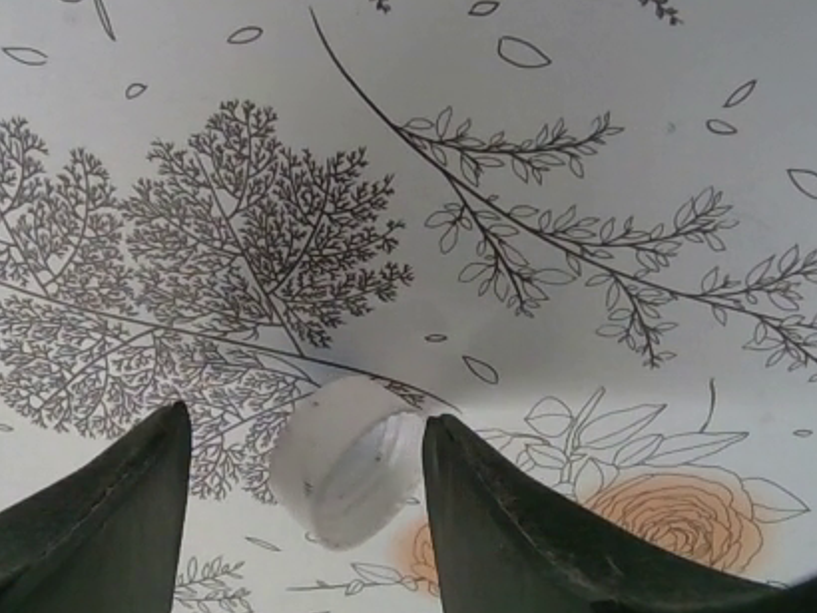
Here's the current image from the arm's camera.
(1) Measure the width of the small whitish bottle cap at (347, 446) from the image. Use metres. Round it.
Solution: Something like 0.03 metres.
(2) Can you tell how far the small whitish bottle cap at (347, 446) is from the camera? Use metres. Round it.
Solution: Close to 0.15 metres.
